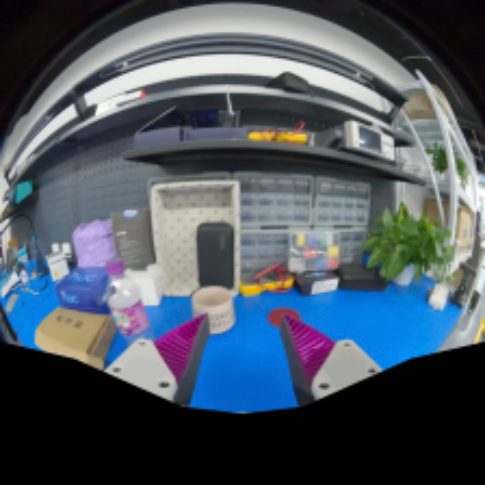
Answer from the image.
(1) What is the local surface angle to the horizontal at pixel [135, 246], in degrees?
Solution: 87 degrees
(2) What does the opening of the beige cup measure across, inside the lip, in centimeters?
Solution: 9 cm
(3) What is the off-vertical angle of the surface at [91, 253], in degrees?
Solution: 7 degrees
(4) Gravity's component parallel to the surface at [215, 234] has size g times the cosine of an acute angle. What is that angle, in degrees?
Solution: 0 degrees
